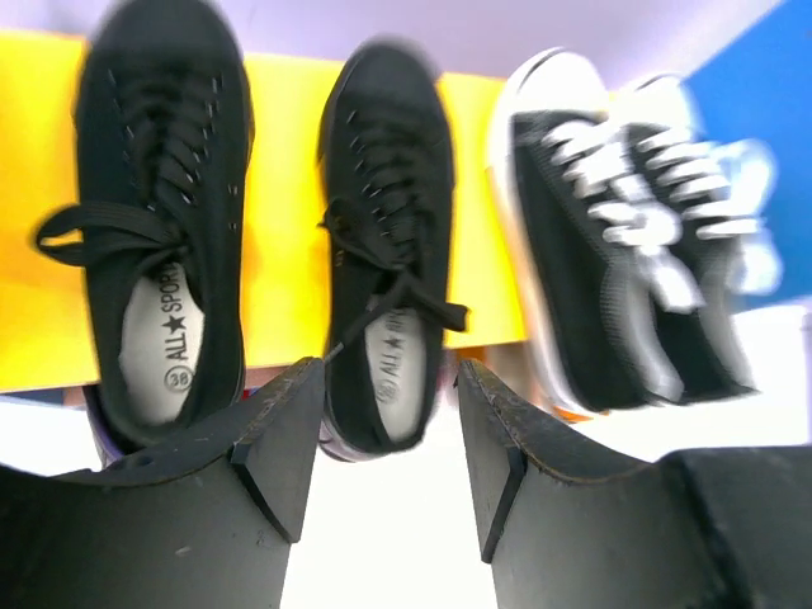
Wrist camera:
Is the all-black shoe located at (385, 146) less wide than 0.032 m? Answer in JSON.
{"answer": false}
The all-black shoe located at (385, 146) needs to end up where the yellow top board located at (46, 339) is; how far left/right, up/down and forward/back should it go by the camera's axes? Use meters. Count right and down and forward as positive. Answer in JSON.
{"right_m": -0.167, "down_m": 0.106, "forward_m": -0.032}
To get to the all-black shoe, what vertical direction in the photo does the sneaker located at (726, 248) need to move in? Answer in JSON.
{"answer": "up"}
What horizontal direction, left or right, takes the sneaker to the yellow top board located at (46, 339) in this picture? Answer in JSON.
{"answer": "left"}
